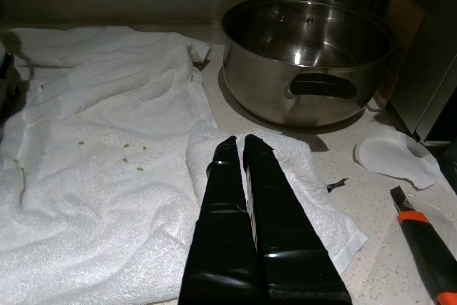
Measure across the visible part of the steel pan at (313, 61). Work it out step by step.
Physical span ≈ 22.0 cm
Endpoints: (223, 61), (388, 61)
Span in pixels = 388 - 223 = 165 px
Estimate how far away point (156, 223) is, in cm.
34.7
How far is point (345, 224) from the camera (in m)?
0.337
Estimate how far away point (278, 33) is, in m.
0.571
